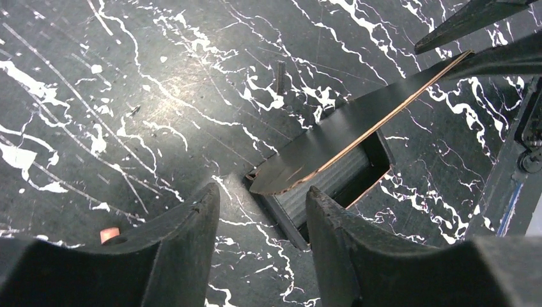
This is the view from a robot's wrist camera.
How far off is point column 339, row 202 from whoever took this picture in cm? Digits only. 27.6
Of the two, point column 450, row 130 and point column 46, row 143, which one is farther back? point column 450, row 130
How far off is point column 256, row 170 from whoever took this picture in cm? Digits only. 24.8
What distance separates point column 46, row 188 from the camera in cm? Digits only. 19.4
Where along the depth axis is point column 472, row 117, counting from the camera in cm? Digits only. 36.3
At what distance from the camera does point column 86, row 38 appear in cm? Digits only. 20.0
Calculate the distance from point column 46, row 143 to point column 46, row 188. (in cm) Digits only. 3.2
